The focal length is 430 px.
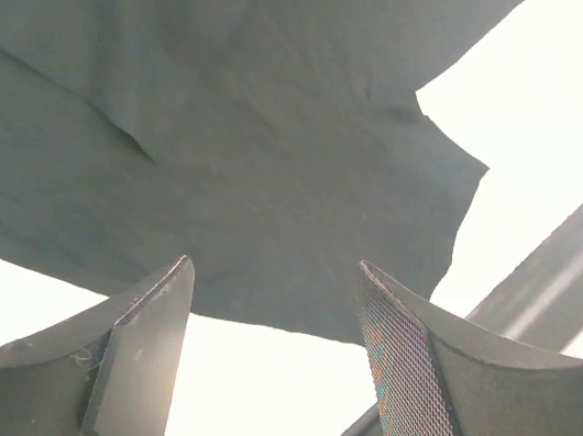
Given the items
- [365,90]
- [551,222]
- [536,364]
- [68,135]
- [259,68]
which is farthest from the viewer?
[551,222]

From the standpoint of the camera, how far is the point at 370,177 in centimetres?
32.9

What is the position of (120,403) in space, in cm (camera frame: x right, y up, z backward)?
(-3.4, -3.7, -8.4)

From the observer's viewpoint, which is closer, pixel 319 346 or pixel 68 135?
pixel 68 135

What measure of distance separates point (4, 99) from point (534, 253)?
1.424 ft

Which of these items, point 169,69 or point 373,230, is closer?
point 169,69

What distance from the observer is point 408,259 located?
35.6cm

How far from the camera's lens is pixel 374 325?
12.2cm

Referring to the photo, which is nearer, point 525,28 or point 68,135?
point 68,135

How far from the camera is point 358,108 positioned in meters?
0.316

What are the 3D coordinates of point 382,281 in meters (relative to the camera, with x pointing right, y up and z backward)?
(0.025, -0.018, -0.122)

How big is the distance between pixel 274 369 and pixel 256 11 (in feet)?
0.840

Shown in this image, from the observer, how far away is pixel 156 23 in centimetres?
25.8

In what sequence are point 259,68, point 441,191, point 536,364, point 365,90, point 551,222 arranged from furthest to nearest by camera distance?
point 551,222
point 441,191
point 365,90
point 259,68
point 536,364

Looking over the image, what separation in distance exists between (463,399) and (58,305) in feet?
0.876

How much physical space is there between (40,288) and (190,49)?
177 mm

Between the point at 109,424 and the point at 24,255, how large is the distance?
0.716ft

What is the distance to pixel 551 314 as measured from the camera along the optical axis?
428 mm

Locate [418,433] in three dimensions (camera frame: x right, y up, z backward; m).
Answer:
(0.025, -0.043, -0.086)

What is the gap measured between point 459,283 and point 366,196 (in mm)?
125

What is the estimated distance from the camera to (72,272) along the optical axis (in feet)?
0.872

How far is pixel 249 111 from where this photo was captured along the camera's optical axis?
28.8 cm

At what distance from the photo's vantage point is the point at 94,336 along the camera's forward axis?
80mm
